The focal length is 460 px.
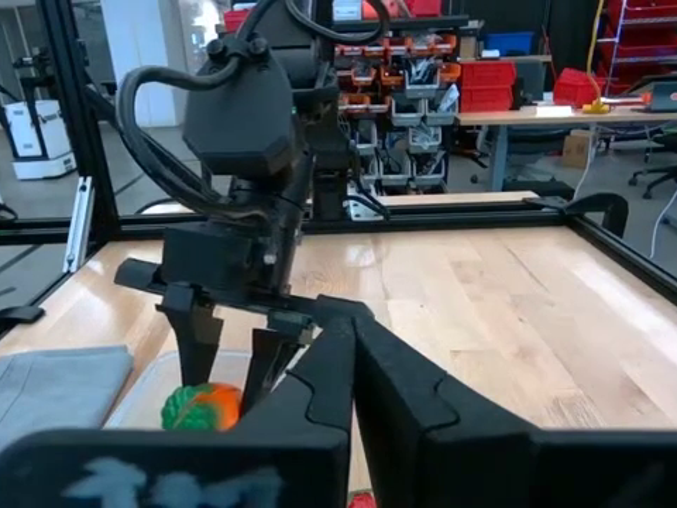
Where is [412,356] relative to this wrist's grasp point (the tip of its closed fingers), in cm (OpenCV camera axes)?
(1.0, -0.1, -2.8)

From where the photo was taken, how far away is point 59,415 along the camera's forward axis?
0.347 meters

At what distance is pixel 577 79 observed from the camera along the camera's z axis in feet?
7.447

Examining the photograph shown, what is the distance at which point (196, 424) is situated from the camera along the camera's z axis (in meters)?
0.264

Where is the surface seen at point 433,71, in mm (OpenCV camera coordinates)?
(408, -792, 2017)

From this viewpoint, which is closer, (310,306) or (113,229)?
(310,306)

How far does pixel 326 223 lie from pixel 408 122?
1.497m

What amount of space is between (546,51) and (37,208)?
12.841 ft

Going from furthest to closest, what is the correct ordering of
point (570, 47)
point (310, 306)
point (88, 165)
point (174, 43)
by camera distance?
1. point (174, 43)
2. point (570, 47)
3. point (88, 165)
4. point (310, 306)

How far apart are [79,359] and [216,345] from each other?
161mm

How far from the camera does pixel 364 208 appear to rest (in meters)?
0.735

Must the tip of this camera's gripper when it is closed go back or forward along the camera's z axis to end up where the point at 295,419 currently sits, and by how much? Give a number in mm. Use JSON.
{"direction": "back", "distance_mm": 50}

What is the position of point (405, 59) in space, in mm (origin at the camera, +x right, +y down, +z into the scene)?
(287, -845, 2019)

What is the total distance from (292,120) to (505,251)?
456 millimetres

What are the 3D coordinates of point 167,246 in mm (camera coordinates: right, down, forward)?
(-101, -5, 261)

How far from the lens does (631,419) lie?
1.162ft

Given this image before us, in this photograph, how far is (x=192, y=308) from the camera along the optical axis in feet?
0.991

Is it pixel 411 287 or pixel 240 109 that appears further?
pixel 411 287

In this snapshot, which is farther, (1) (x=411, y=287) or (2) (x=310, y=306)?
(1) (x=411, y=287)

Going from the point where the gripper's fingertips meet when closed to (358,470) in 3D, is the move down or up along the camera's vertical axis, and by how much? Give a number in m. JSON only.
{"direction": "down", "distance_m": 0.130}

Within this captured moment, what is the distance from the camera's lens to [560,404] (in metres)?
0.370

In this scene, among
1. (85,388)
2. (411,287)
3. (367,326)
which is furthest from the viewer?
(411,287)

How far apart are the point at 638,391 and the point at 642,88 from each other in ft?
7.920

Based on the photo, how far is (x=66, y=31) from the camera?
595 mm

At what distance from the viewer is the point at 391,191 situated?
7.426ft

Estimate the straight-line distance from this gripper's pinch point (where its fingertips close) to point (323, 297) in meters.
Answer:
0.191

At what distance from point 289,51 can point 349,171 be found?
354 mm
